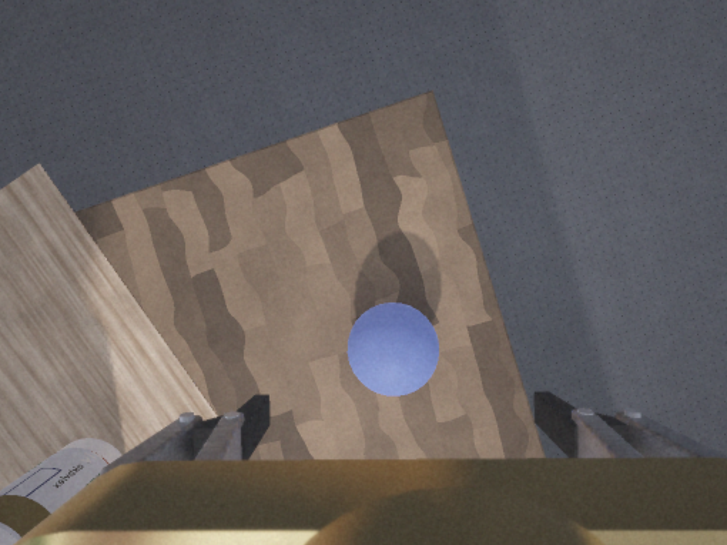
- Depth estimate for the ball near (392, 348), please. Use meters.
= 0.252
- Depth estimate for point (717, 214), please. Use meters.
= 1.095
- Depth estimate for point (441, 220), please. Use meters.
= 0.311
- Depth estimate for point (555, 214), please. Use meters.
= 1.093
